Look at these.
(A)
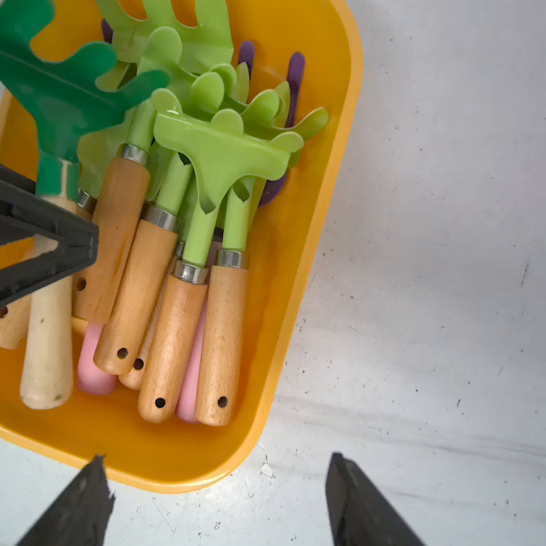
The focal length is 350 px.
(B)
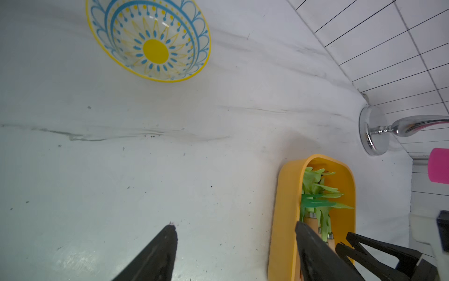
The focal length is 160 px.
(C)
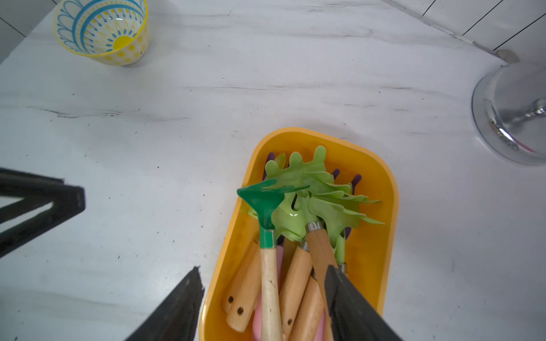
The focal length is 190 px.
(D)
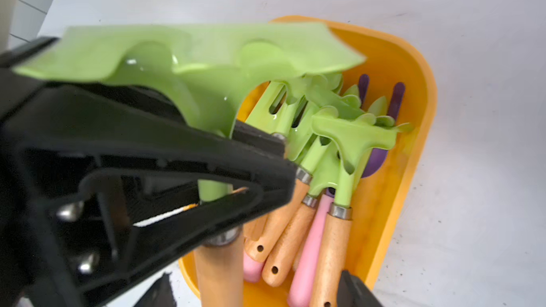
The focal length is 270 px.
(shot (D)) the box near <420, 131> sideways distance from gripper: 114 mm to the right
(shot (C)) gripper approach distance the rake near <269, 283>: 53 mm
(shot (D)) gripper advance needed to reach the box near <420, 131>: 113 mm
